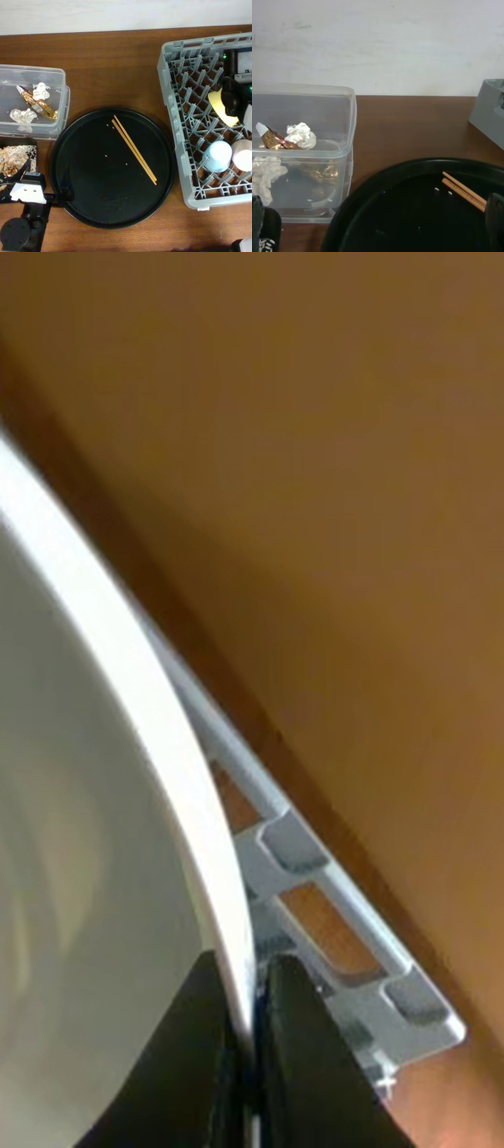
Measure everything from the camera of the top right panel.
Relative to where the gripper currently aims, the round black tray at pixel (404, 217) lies 3.7 cm right and 16.0 cm down.
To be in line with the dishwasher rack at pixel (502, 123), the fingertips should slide 25.2 cm right.
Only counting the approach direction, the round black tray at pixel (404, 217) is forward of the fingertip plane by 13.9 cm.
